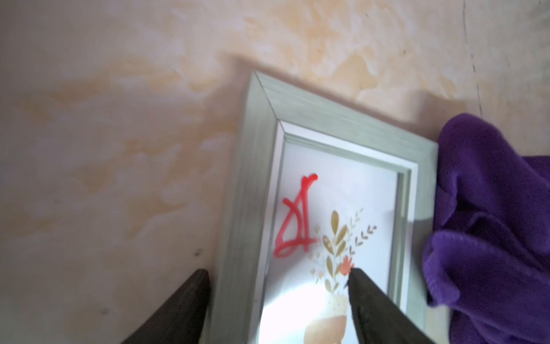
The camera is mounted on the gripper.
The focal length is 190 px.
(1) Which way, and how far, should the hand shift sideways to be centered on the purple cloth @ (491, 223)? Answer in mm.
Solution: right by 157 mm
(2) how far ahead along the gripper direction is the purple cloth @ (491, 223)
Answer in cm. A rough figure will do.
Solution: 5 cm
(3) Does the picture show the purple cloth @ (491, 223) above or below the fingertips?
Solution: above
